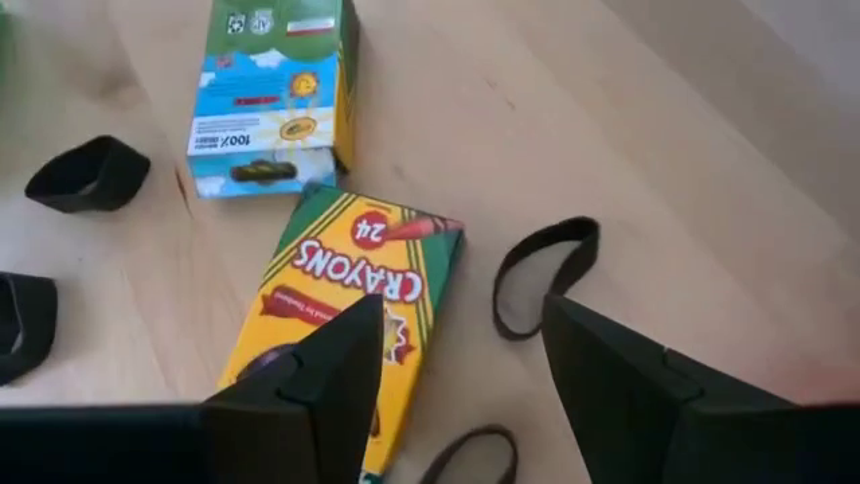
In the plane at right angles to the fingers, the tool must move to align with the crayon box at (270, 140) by 8 cm left and 3 cm up.
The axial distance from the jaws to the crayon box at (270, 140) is 10 cm.
